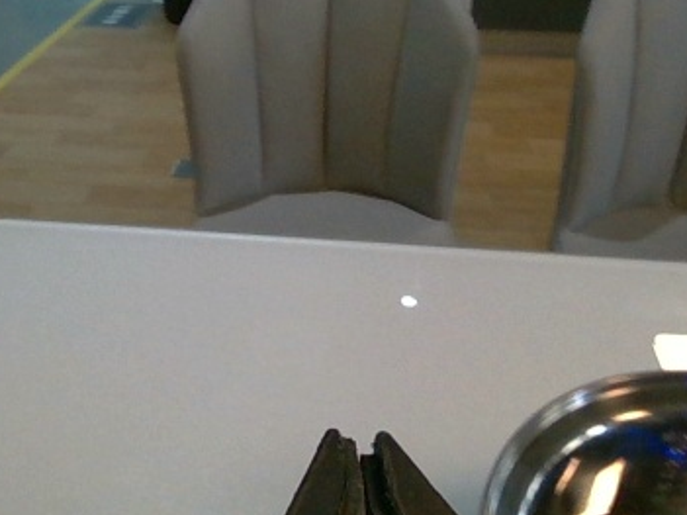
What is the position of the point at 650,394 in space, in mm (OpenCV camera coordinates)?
(140, 63, 365)

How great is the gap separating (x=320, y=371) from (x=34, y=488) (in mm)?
222

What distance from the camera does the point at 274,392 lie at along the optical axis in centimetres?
57.5

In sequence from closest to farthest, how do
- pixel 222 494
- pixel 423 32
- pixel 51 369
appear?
pixel 222 494, pixel 51 369, pixel 423 32

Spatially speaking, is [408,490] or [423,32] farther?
[423,32]

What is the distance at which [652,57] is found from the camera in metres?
1.304

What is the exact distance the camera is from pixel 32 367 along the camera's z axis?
1.923ft

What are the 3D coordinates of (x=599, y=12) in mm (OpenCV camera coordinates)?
(394, -377, 1256)

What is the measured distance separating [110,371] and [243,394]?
0.107 m

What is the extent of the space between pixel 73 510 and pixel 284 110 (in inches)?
40.32

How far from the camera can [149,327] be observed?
0.633 metres

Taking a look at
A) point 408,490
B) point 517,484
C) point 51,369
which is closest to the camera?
point 408,490

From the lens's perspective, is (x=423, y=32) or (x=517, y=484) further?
(x=423, y=32)

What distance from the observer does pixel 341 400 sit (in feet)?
1.871

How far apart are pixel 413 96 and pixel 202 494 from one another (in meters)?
0.973

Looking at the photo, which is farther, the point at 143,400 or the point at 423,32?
the point at 423,32

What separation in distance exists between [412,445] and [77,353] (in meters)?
0.271

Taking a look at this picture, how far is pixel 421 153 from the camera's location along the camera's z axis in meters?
1.372

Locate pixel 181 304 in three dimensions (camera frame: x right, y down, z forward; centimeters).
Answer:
(-13.9, 4.0, 66.0)

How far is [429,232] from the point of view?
1.358 m

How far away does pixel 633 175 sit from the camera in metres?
1.408

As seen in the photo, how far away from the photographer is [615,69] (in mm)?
1272

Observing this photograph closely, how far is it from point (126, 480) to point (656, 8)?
1.136 metres
